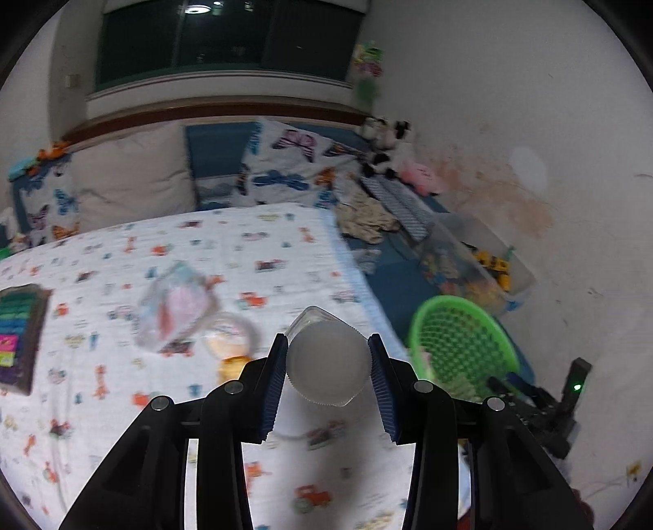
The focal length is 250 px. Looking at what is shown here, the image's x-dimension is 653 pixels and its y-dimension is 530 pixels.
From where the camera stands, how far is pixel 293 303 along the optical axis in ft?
1.264

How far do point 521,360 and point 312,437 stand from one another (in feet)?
3.184

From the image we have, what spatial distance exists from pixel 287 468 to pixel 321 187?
109.8 centimetres

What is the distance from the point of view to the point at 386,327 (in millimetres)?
386

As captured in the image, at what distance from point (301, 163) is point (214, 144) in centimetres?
43.3

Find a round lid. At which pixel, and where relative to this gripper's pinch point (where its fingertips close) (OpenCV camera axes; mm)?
(230,334), offset (-114, 33, 152)

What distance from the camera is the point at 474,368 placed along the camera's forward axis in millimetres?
470

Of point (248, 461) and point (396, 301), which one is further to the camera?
point (396, 301)

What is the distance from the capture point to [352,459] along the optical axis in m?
0.237

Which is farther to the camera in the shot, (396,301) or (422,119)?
(422,119)

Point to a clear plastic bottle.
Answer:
[324, 360]

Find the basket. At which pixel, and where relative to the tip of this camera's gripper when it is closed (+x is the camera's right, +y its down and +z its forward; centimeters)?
(461, 338), offset (30.4, 10.2, 36.4)

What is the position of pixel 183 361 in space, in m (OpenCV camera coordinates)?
(-0.185, 0.109, 0.278)

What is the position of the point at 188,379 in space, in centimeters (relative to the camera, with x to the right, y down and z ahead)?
(-17.2, 12.8, 26.3)

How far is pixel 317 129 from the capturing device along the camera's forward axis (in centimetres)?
116.0

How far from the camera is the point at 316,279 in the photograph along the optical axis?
43.1 cm

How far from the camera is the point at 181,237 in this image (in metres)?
0.435

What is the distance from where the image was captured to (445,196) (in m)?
1.108

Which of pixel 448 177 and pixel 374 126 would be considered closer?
pixel 448 177

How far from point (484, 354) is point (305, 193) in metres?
0.951

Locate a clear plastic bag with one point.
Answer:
(176,309)

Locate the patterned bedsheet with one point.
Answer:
[122, 407]
